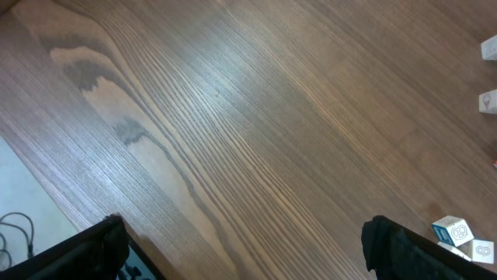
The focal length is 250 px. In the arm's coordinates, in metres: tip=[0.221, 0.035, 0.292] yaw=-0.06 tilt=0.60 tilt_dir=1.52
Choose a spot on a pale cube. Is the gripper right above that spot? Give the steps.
Pale cube: pixel (454, 234)
Going straight down, the gripper lands at: (249, 189)
Gap right in the image ~ 0.294 m
Gap up in the image ~ -0.059 m
Image right, in the arm's axes = (cos(yaw), sin(yaw)) = (cos(-0.06), sin(-0.06)) = (0.998, -0.060)
Image up, in the arm's axes = (-sin(yaw), cos(yaw)) = (0.060, 0.998)
Move = gap right * image right + gap up * image up = 0.294 * (0.998, -0.060) + (-0.059) * (0.060, 0.998) = (0.290, -0.077) m
Target = tip + move = (0.221, 0.035) + (0.290, -0.077) = (0.511, -0.042) m
Distance to move = sqrt(0.290**2 + (-0.077)**2) = 0.300 m
Lined up (within 0.02 m)? 0.300 >= 0.02, so no
